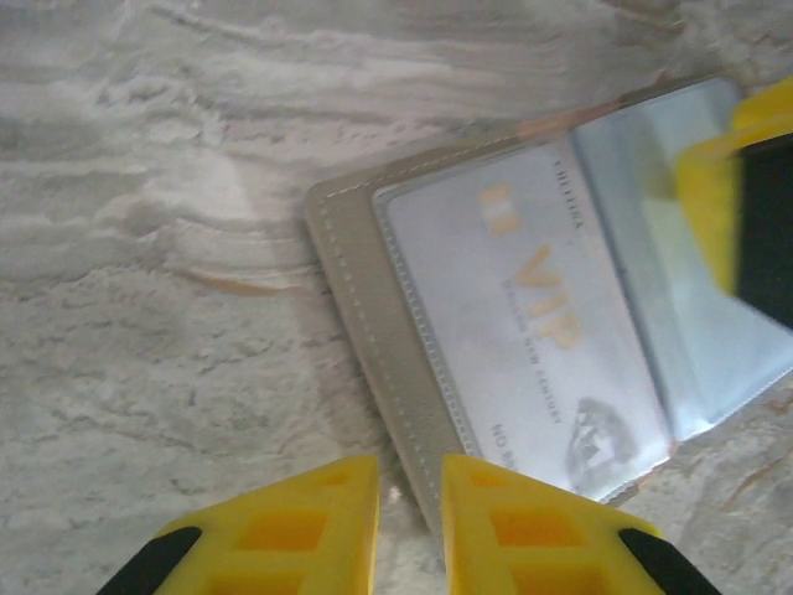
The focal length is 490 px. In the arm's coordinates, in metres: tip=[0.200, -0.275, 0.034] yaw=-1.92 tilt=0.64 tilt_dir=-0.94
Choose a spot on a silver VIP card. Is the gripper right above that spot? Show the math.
Silver VIP card: at (533, 322)
Going straight down, the gripper lands at: (372, 454)
Error right in the image: about 0.040 m
Error up in the image: about 0.031 m
Image right, in the arm's axes = (cos(yaw), sin(yaw)) = (cos(-1.92), sin(-1.92)) = (-0.342, -0.940)
Image up, in the arm's axes = (-sin(yaw), cos(yaw)) = (0.940, -0.342)
Move = error right * image right + error up * image up = 0.040 * (-0.342, -0.940) + 0.031 * (0.940, -0.342) = (0.015, -0.048) m
Target = tip + move = (0.200, -0.275) + (0.015, -0.048) = (0.215, -0.323) m
Length of the move = sqrt(0.015^2 + (-0.048)^2) = 0.050 m
Lined up (within 0.02 m)? 0.050 >= 0.02, so no
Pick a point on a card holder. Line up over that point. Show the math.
Card holder: at (353, 310)
Going straight down, the gripper lands at: (372, 454)
Error right in the image: about -0.005 m
Error up in the image: about 0.033 m
Image right, in the arm's axes = (cos(yaw), sin(yaw)) = (cos(-1.92), sin(-1.92)) = (-0.342, -0.940)
Image up, in the arm's axes = (-sin(yaw), cos(yaw)) = (0.940, -0.342)
Move = error right * image right + error up * image up = -0.005 * (-0.342, -0.940) + 0.033 * (0.940, -0.342) = (0.033, -0.007) m
Target = tip + move = (0.200, -0.275) + (0.033, -0.007) = (0.233, -0.282) m
Length of the move = sqrt(0.033^2 + (-0.007)^2) = 0.034 m
Lined up before the move (within 0.02 m)? 0.034 >= 0.02, so no
